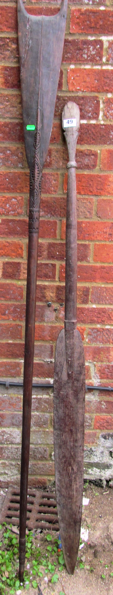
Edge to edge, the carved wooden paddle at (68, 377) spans ten centimetres.
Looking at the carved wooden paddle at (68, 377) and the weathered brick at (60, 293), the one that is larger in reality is the carved wooden paddle.
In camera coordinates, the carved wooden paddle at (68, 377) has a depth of one hundred seventy centimetres.
